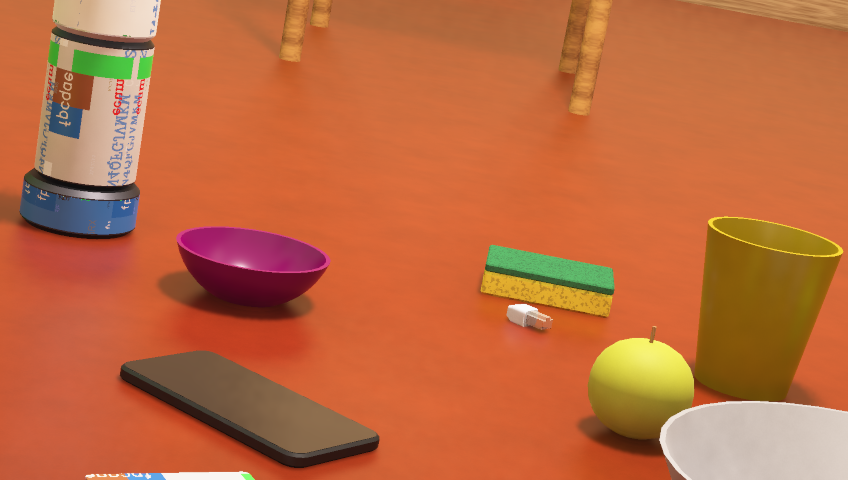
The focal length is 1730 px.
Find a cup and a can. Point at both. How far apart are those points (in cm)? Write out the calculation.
Cup: pixel (759, 304), depth ≈ 114.0 cm
Can: pixel (78, 209), depth ≈ 124.3 cm
Gap in the image plane ≈ 47.3 cm
Depth gap = 124.3 − 114.0 = 10.3 cm
Distance = √(gap in the image plane² + depth gap²) = √(47.3² + 10.3²) = 48.4 cm
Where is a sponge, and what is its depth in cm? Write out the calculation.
Pixel: (548, 281)
Edges: (485, 268), (612, 293)
Span in the image = √((612 − 485)² + (293 − 268)²) = 129 px
True span ≈ 9.6 cm
Distance from the camera = focal length × true span ÷ span in the image = 1730 × 9.6 ÷ 129 = 128.7 cm
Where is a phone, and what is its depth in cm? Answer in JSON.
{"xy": [250, 408], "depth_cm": 95.5}
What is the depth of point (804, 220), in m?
1.81
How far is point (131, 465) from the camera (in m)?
0.87
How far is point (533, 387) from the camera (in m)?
1.11
